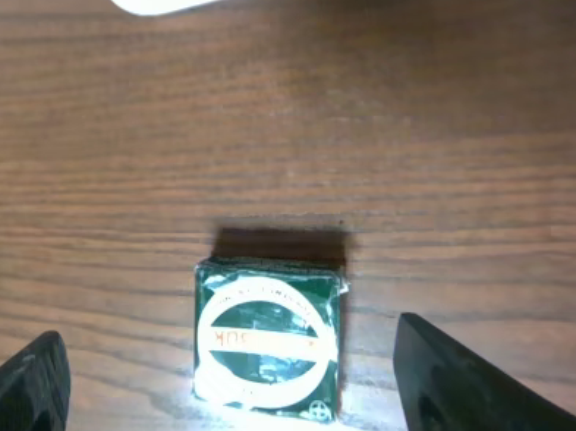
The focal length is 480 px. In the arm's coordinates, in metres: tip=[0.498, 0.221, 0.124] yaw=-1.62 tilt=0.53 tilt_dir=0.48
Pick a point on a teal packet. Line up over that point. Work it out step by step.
Teal packet: at (267, 336)
Where the gripper would land: (292, 282)
Error right in the picture ≈ -0.010 m
Error up in the picture ≈ -0.024 m
Picture right, in the arm's axes = (cos(yaw), sin(yaw)) = (cos(-1.62), sin(-1.62)) = (-0.049, -0.999)
Picture up, in the arm's axes = (-sin(yaw), cos(yaw)) = (0.999, -0.049)
Move = error right · picture right + error up · picture up = -0.010 · (-0.049, -0.999) + (-0.024) · (0.999, -0.049) = (-0.023, 0.011) m
New position = tip + move = (0.498, 0.221) + (-0.023, 0.011) = (0.475, 0.232) m
Length of the move = √((-0.023)² + 0.011²) = 0.025 m
Already lined up (within 0.02 m)? 0.025 ≥ 0.02, so no
